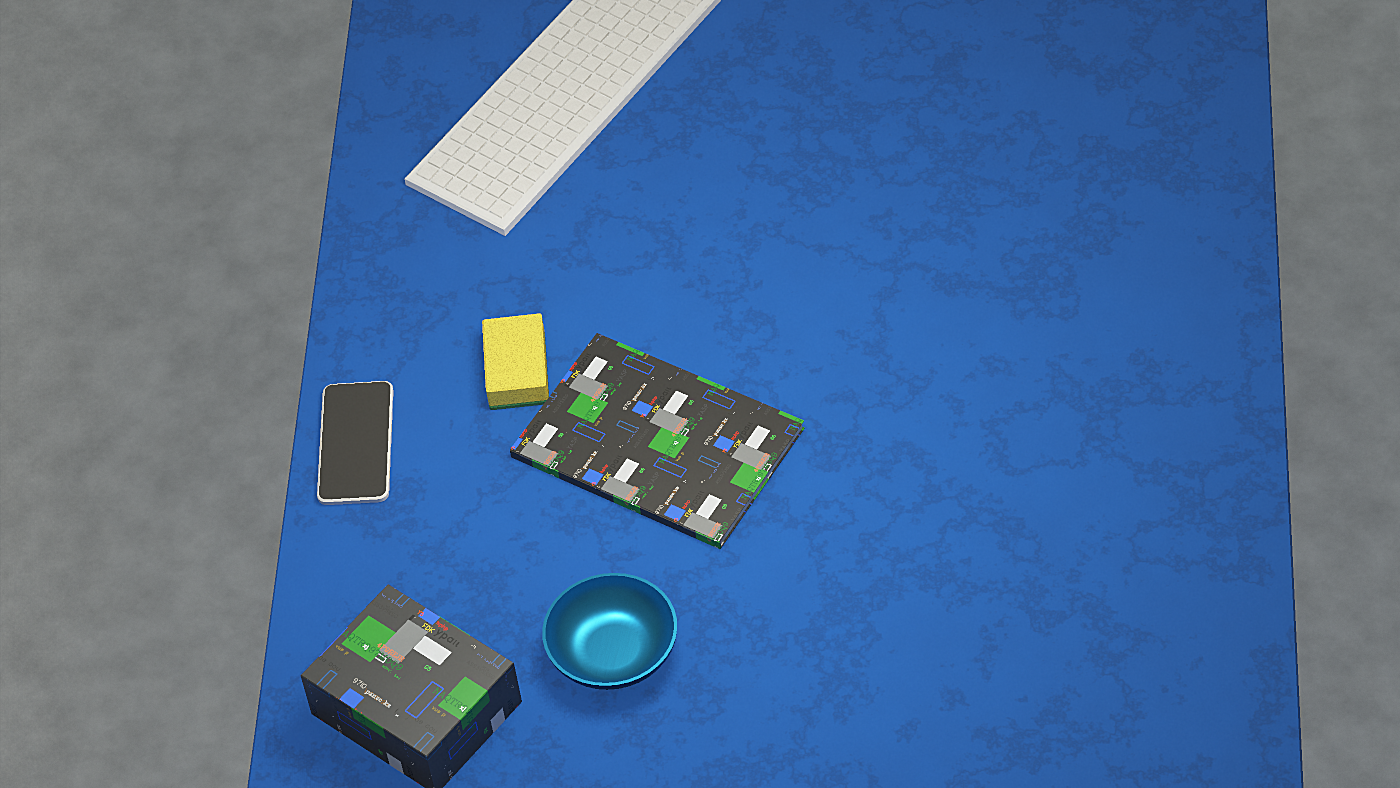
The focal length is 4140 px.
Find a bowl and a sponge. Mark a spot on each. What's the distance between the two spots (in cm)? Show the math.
Bowl: at (610, 631), depth ~ 392.2 cm
Sponge: at (515, 361), depth ~ 409.2 cm
Gap across the image ~ 27.5 cm
Depth gap = 409.2 - 392.2 = 17.0 cm
Total distance = sqrt(gap across the image**2 + depth gap**2) = sqrt(27.5**2 + 17.0**2) = 32.3 cm
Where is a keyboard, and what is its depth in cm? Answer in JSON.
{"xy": [552, 105], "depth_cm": 431.3}
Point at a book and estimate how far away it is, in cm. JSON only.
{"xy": [658, 440], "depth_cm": 404.3}
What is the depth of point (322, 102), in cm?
560.1
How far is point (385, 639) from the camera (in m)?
3.860
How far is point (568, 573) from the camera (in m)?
3.971
